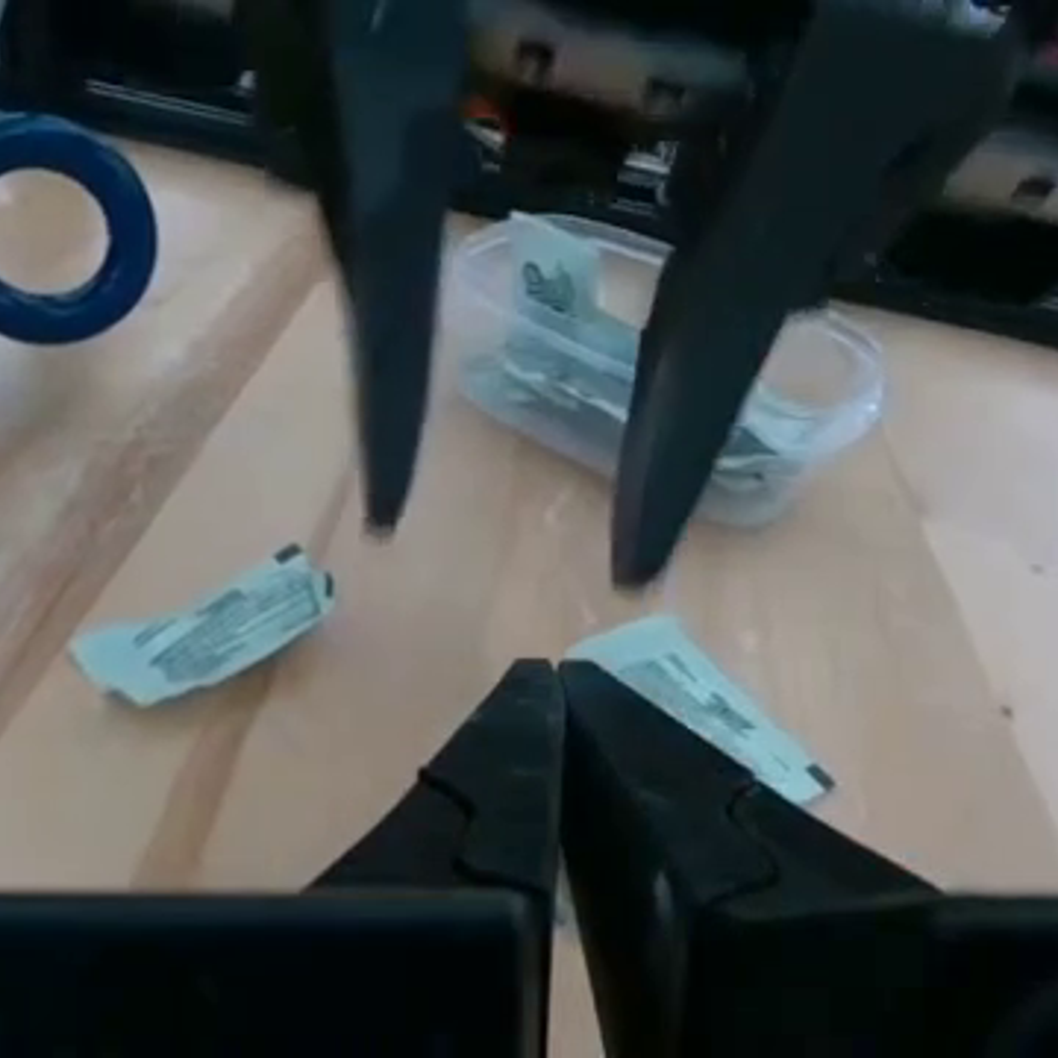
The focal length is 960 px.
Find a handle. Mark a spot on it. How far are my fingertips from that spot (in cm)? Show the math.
Where the fingertips would meet: at (549, 697), depth ~ 10.9 cm
Handle: at (24, 142), depth ~ 25.4 cm
Forward = object depth - fingertip depth = 25.4 - 10.9 = 14.5 cm
Right of the fingertips ~ -12.7 cm
Down from the fingertips ~ -12.4 cm
Total distance = sqrt(forward**2 + right**2 + down**2) = sqrt(14.5**2 + (-12.7)**2 + (-12.4)**2) = 22.9 cm
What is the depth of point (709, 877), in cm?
6.0
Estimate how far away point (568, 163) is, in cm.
16.4
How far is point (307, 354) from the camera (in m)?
0.34
